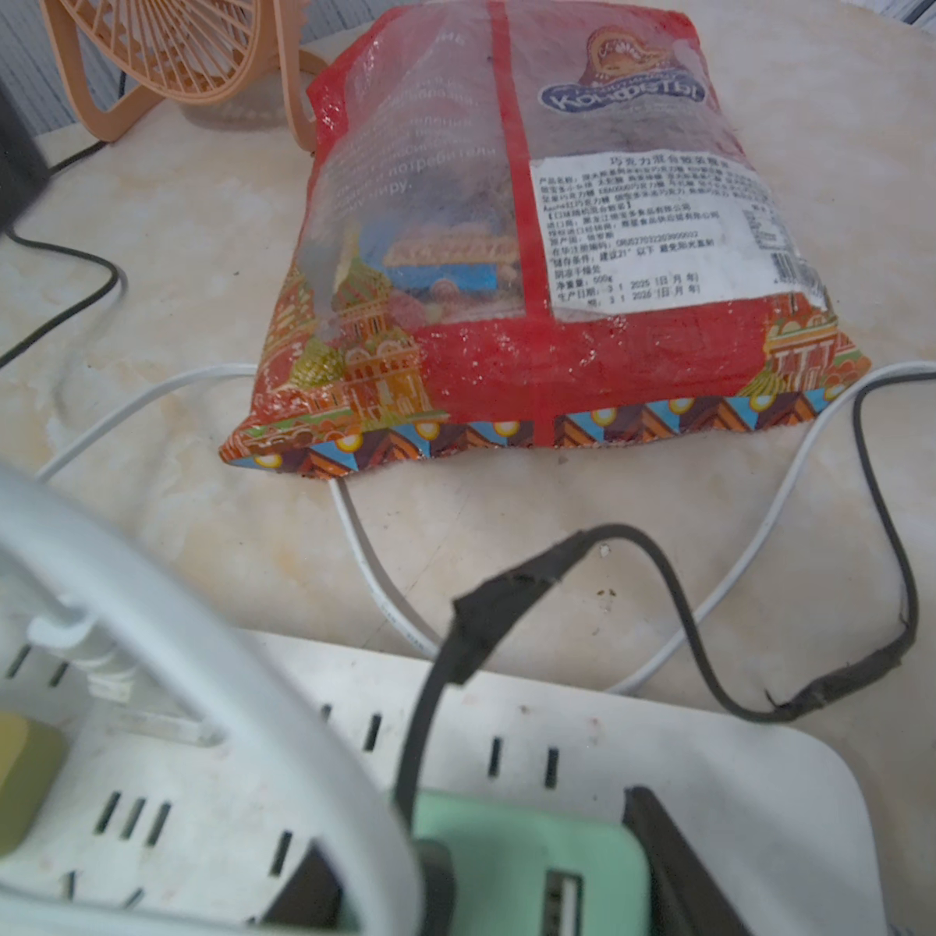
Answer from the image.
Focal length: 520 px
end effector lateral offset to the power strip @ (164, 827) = Left: 6.8 cm.
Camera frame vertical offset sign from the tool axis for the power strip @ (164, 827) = Down.
